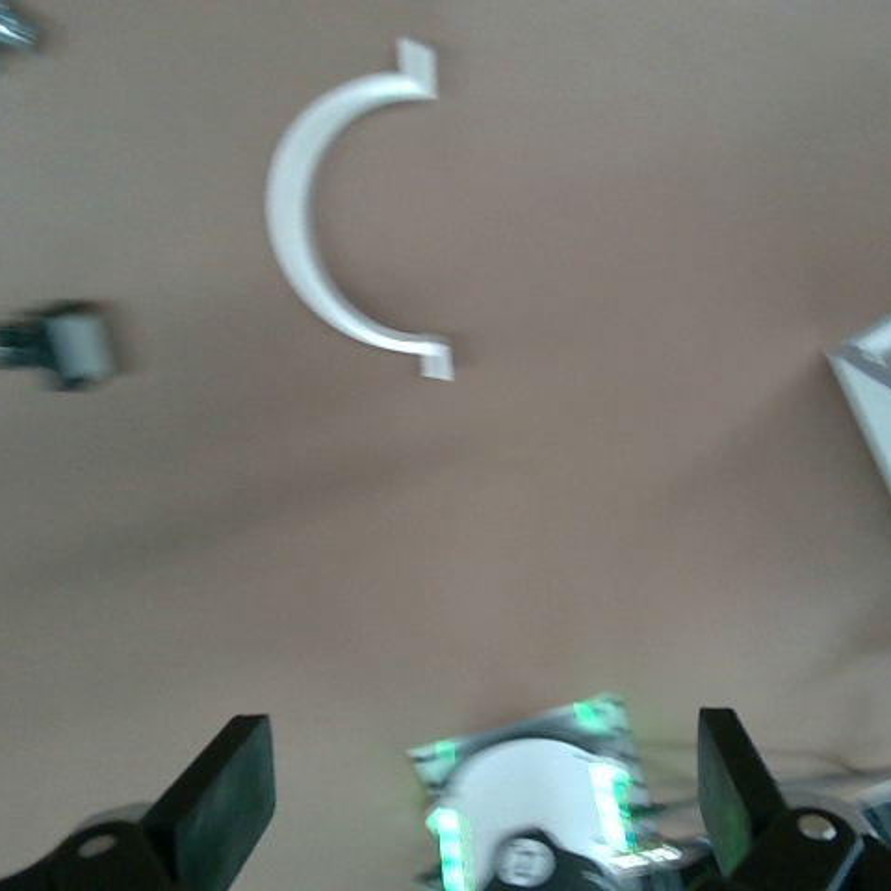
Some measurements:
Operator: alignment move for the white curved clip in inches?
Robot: 4.3 inches left; 9.2 inches up
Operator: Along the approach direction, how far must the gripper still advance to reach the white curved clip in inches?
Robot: 10.6 inches
